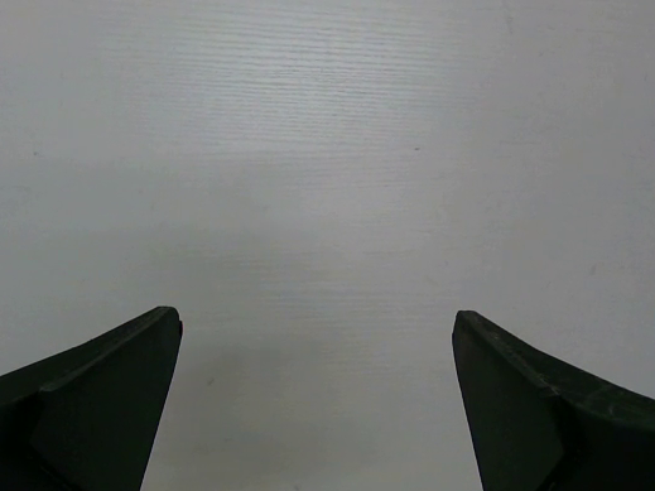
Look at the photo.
depth of the point at <515, 465> (centimeters): 9.7
farther object (the point at <58, 439> | the point at <287, 352>): point at <287, 352>
the point at <516, 293> z distance from camera (centimeters): 37.4
